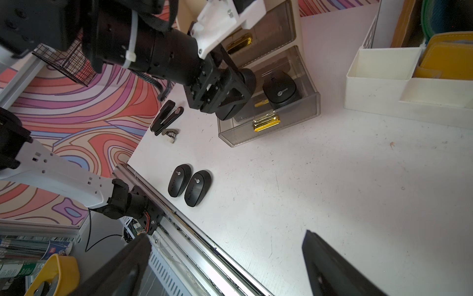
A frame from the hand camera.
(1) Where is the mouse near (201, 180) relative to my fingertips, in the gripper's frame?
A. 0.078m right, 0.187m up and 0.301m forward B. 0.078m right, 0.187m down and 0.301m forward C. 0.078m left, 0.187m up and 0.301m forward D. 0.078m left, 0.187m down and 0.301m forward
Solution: D. 0.078m left, 0.187m down and 0.301m forward
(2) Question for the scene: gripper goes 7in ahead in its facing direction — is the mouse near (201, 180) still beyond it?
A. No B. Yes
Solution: B. Yes
